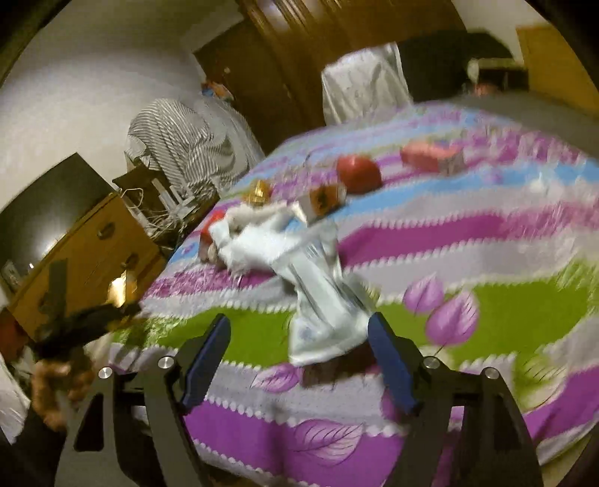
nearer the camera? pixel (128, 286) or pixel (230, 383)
pixel (230, 383)
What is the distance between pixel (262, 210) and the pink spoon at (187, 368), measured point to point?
no pink spoon visible
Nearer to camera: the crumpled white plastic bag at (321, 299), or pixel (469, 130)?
the crumpled white plastic bag at (321, 299)
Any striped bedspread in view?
yep
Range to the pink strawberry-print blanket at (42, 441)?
not in the image
